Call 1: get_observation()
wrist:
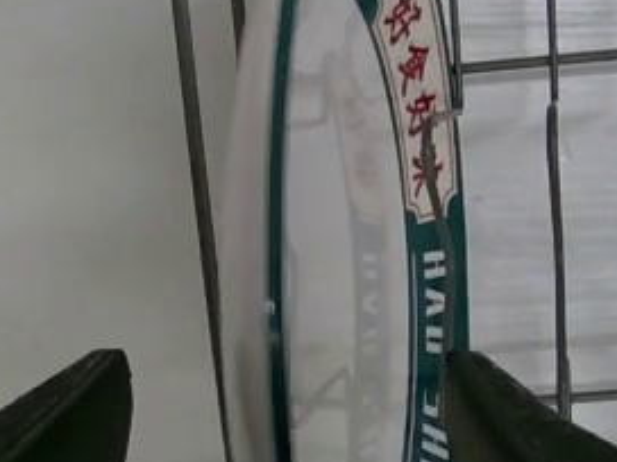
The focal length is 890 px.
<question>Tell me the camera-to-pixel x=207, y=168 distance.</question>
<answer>Its depth is about 30.7 cm.</answer>
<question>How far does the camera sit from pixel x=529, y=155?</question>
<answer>It's roughly 29.8 cm from the lens.</answer>
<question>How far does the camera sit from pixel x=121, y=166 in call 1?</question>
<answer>30.9 cm, roughly.</answer>
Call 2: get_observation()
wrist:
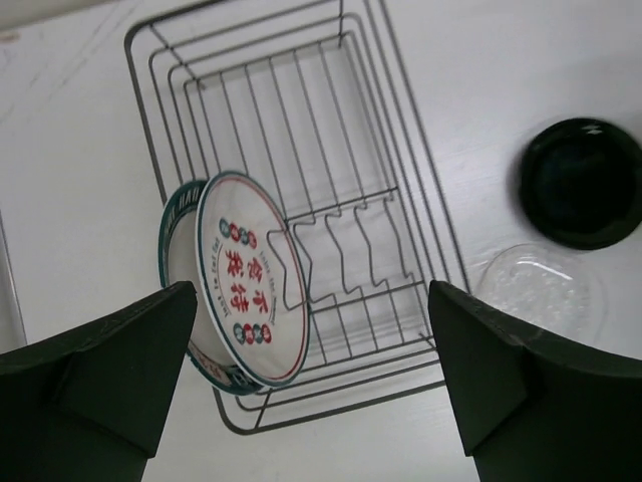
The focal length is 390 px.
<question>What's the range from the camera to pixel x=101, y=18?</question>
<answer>Somewhere near 49.0 cm.</answer>
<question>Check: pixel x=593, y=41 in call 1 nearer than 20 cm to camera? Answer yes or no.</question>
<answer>no</answer>
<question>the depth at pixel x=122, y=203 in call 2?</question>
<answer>About 48.1 cm.</answer>
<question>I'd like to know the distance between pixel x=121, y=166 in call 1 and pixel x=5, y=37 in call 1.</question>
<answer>Around 5.9 cm.</answer>
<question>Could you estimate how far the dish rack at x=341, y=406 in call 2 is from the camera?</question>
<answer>Roughly 45.9 cm from the viewpoint.</answer>
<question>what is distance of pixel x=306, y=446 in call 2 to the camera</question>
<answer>About 46.0 cm.</answer>
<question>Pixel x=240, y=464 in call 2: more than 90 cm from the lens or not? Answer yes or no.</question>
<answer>no</answer>
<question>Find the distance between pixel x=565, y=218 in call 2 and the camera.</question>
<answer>Somewhere near 44.4 cm.</answer>
